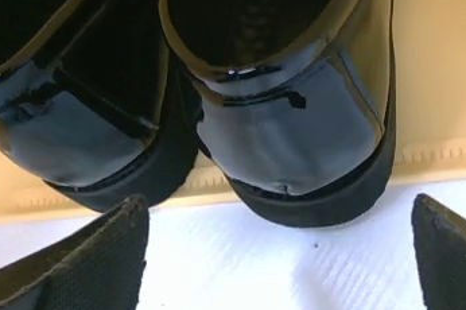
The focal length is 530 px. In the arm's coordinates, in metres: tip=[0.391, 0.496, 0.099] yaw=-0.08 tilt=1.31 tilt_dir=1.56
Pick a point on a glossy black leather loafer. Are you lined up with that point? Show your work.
Glossy black leather loafer: at (265, 80)
Where the gripper would land, going straight down: (334, 265)
Gap right in the image ≈ 0.003 m
Gap up in the image ≈ 0.029 m
Image right, in the arm's axes = (cos(yaw), sin(yaw)) = (cos(-0.08), sin(-0.08)) = (0.997, -0.080)
Image up, in the arm's axes = (-sin(yaw), cos(yaw)) = (0.080, 0.997)
Move = gap right · image right + gap up · image up = 0.003 · (0.997, -0.080) + 0.029 · (0.080, 0.997) = (0.005, 0.029) m
New position = tip + move = (0.391, 0.496) + (0.005, 0.029) = (0.396, 0.525) m
Distance to move = √(0.005² + 0.029²) = 0.029 m
Lined up (within 0.02 m)? 0.029 ≥ 0.02, so no
